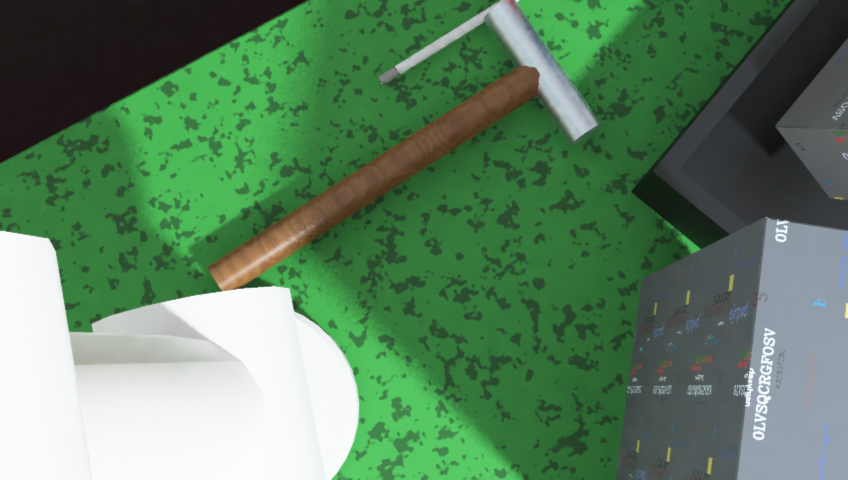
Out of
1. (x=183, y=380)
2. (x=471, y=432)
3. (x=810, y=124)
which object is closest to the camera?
(x=183, y=380)

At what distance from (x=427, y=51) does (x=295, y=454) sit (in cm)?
33.9

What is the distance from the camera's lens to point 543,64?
0.77 m

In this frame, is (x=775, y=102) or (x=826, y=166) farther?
(x=775, y=102)

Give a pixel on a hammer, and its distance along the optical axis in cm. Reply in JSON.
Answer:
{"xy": [424, 147], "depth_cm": 76.4}

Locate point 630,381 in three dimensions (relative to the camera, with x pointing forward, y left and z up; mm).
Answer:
(760, -142, -97)

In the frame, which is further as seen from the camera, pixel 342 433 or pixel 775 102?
pixel 775 102

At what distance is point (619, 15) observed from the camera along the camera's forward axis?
0.80m

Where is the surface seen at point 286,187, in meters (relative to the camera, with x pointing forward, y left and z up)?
(0.786, 0.098, 0.037)

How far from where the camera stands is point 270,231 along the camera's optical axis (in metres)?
0.76

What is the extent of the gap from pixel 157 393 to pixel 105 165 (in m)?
0.39

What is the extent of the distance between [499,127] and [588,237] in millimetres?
101

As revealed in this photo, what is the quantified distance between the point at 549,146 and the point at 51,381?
0.52 metres

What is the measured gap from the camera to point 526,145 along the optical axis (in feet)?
2.59

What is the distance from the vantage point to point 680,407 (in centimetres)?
60.3

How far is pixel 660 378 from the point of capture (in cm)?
66.5

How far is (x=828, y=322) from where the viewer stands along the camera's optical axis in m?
0.49

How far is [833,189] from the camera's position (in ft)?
2.38
